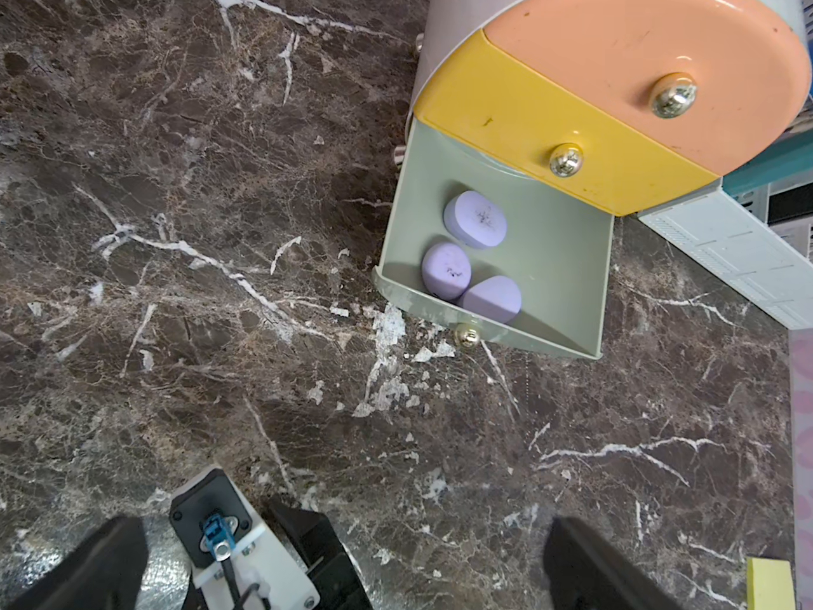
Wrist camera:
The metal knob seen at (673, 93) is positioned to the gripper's right.
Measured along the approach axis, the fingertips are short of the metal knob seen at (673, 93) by 7.9 in.
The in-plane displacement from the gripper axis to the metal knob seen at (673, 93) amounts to 7.3 in right and 3.0 in up.
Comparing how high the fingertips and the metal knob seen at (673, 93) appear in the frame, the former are lower.
